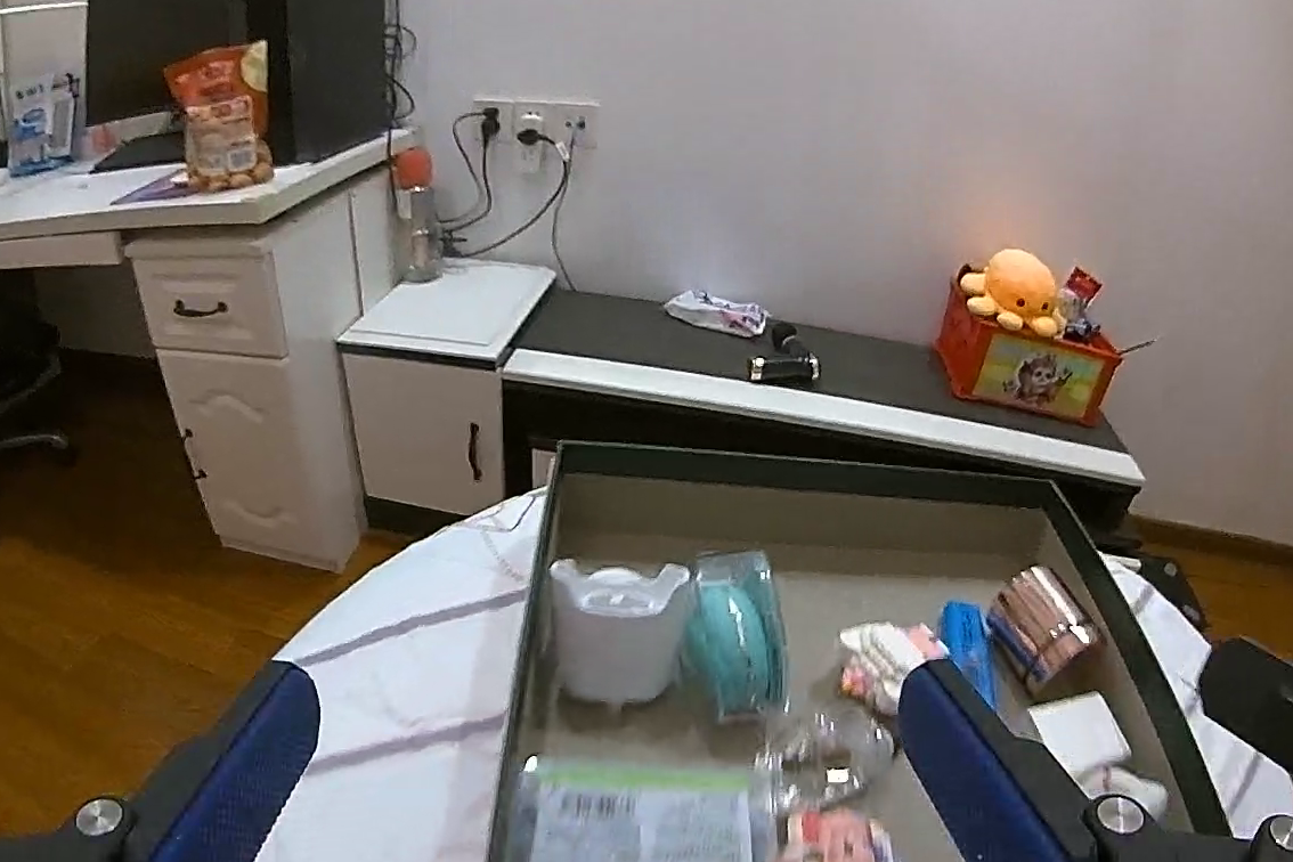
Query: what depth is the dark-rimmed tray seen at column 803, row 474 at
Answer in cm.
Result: Approximately 34.1 centimeters.
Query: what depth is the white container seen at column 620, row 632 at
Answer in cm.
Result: Approximately 26.1 centimeters.
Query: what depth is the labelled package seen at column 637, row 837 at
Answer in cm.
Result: Approximately 20.3 centimeters.
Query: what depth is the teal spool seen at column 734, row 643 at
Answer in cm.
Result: Approximately 25.9 centimeters.
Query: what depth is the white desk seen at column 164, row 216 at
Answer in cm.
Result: Approximately 87.3 centimeters.
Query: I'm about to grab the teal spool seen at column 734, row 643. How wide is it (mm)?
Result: Approximately 39 millimeters.
